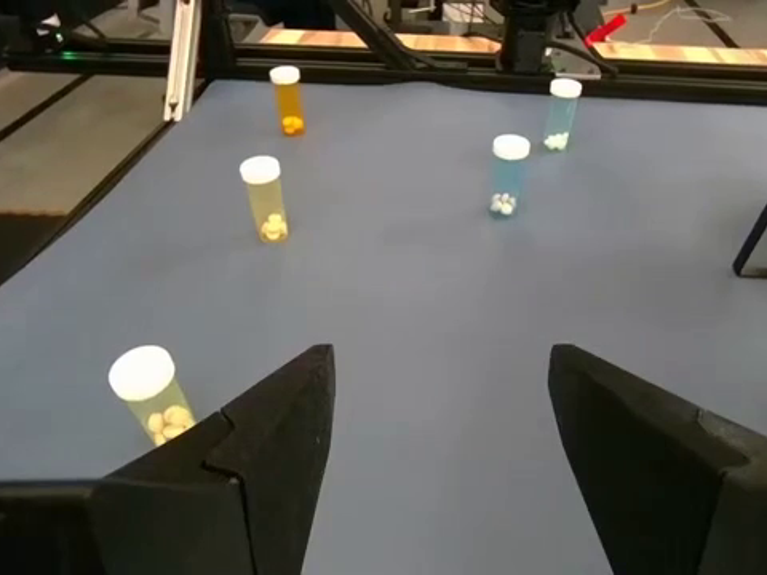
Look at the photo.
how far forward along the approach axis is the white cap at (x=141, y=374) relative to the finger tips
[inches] I'd say 4.3 inches.
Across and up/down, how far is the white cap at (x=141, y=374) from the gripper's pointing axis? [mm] Move 131 millimetres left and 65 millimetres down.
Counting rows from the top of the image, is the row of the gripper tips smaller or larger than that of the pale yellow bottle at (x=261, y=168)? The row number is larger for the gripper tips.
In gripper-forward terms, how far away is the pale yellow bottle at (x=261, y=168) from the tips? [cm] Roughly 27.2 centimetres ahead of the tips.
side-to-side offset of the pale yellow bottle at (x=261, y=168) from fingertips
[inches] 4.4 inches left, approximately.
